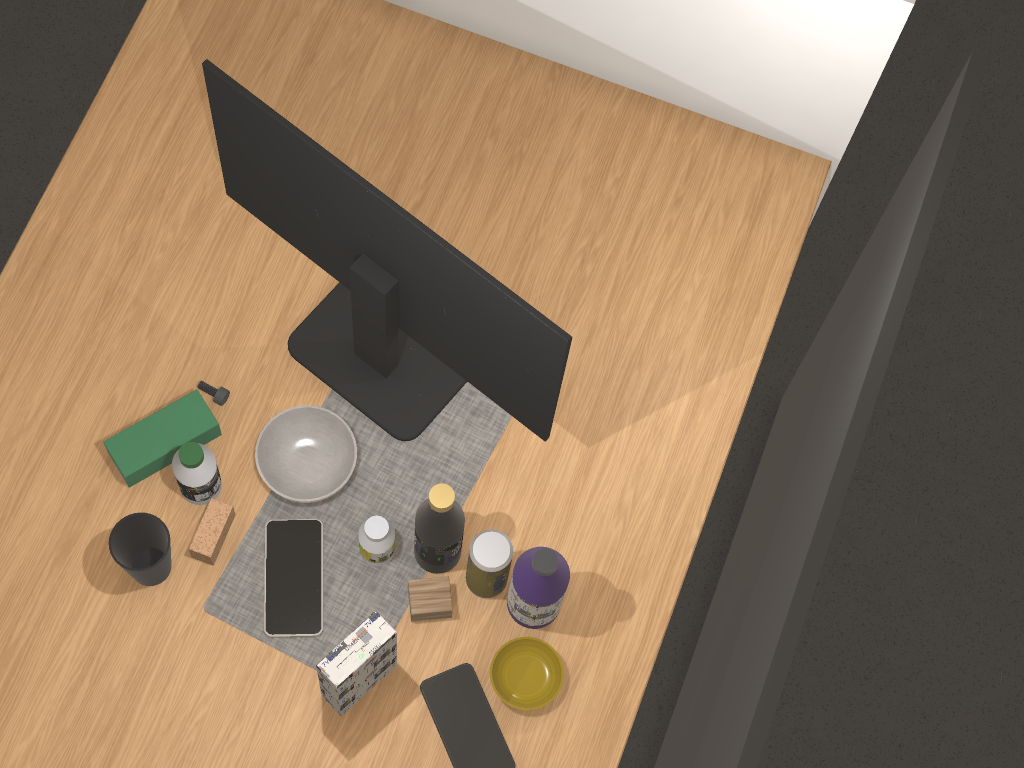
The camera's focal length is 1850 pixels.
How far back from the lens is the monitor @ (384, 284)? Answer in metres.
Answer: 2.18 m
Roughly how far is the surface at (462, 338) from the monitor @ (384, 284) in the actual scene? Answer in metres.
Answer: 0.11 m
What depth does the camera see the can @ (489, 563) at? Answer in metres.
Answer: 2.22 m
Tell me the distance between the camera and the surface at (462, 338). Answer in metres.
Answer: 2.20 m
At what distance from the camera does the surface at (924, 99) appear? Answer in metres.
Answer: 3.67 m
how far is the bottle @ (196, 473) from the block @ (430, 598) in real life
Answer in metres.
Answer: 0.33 m
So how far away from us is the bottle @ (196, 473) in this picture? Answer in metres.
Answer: 2.27 m
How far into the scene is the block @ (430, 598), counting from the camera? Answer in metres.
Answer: 2.30 m
